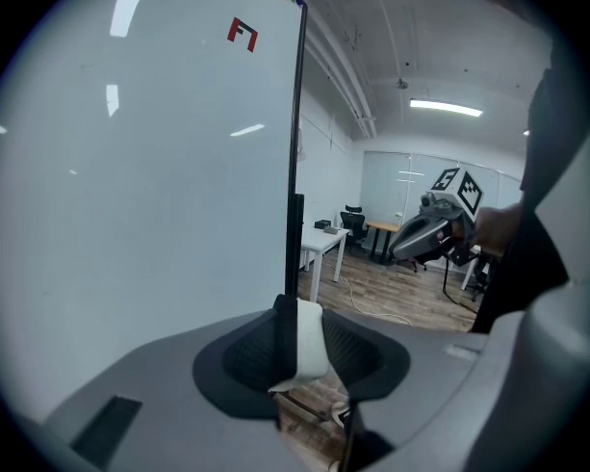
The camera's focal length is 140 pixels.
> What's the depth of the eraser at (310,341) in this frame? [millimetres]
96 millimetres
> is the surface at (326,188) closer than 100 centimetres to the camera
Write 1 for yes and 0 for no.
0
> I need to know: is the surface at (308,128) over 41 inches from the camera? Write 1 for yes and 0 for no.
1
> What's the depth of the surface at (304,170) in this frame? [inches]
70.3 inches
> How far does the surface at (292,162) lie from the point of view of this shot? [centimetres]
25.6 centimetres
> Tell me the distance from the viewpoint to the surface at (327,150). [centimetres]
215.2 centimetres
